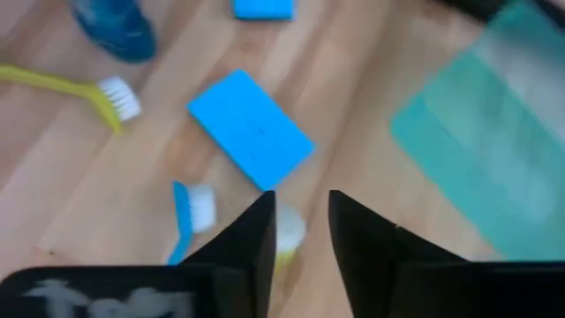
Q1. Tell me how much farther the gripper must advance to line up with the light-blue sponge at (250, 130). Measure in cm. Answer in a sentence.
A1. Looking down the gripper's axis, the fingertips are behind the light-blue sponge at (250, 130) by 15.1cm.

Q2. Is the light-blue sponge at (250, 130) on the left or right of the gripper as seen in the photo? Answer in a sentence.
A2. The side of the gripper that the light-blue sponge at (250, 130) is on is the left.

